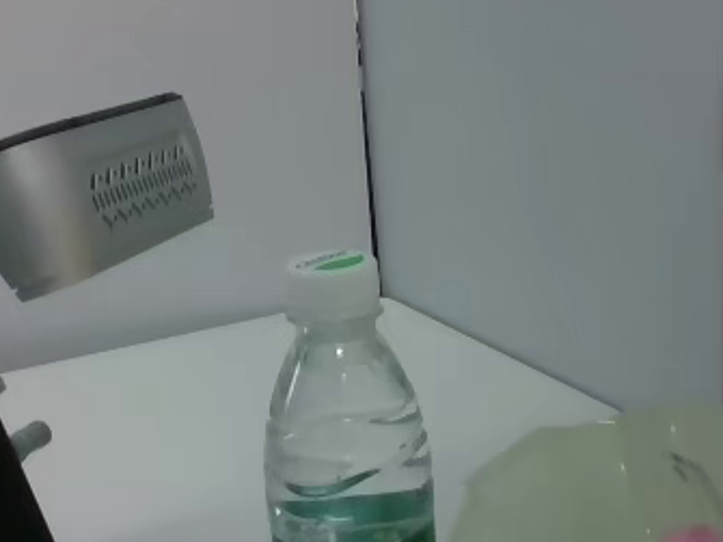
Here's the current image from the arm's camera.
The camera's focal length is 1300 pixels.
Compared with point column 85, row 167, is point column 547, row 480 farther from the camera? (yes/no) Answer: Yes
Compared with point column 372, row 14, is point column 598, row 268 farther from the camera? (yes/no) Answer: No
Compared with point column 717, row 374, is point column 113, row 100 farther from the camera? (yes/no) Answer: Yes
